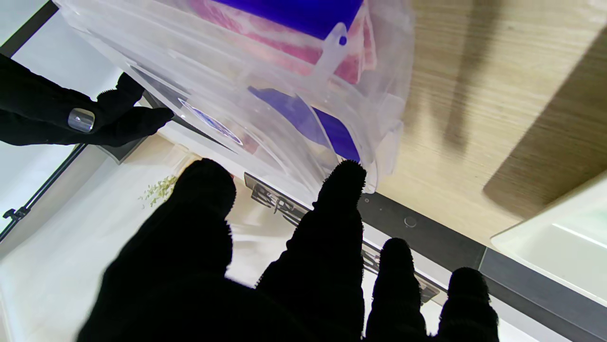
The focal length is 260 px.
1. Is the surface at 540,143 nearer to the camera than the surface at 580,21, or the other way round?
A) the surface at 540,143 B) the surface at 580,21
B
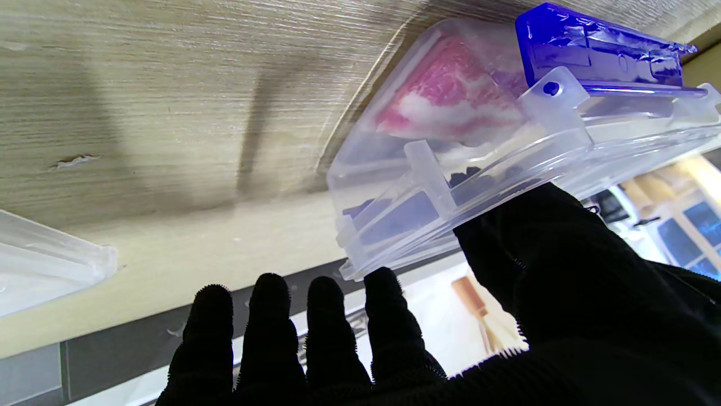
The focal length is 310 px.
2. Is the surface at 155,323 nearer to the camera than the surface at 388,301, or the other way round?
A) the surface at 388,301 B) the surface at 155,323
A
